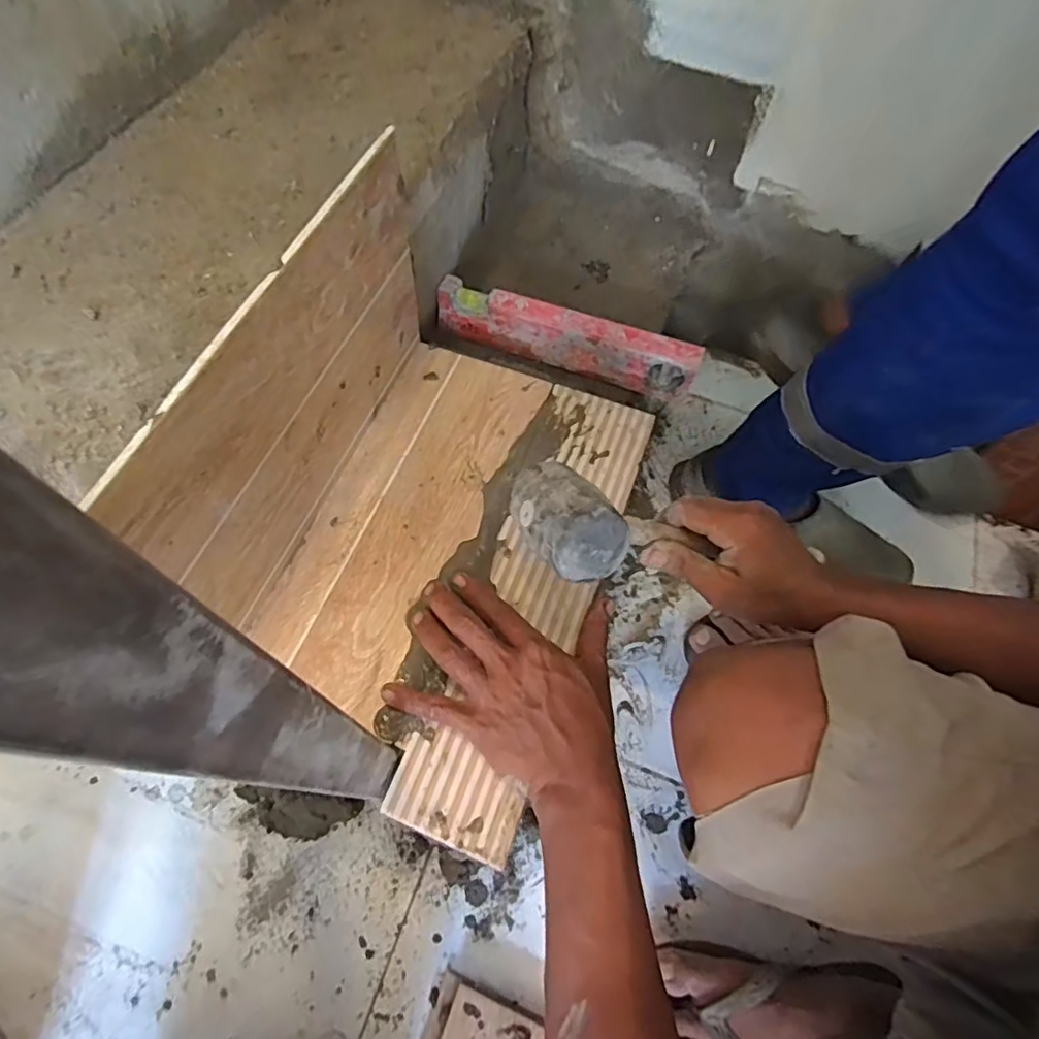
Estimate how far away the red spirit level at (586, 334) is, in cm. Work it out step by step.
Edges: (437, 302), (695, 377)
Real size ≈ 28.7 cm
Apparent size = √((695 − 437)² + (377 − 302)²) = 269 px
Focal length ≈ 600 px
Depth = focal length × real size / apparent size = 600 × 28.7 / 269 = 64.0 cm
